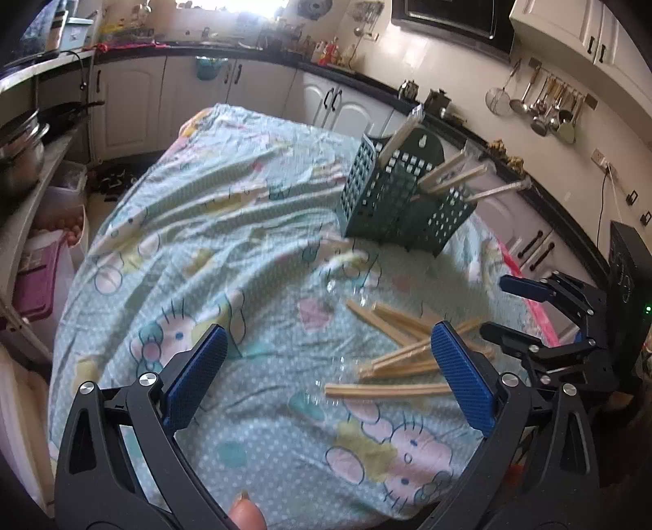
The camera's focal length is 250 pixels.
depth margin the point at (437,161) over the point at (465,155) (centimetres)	12
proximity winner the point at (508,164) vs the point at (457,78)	point at (508,164)
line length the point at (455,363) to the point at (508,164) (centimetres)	124
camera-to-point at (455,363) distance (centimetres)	9
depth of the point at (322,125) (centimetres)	126
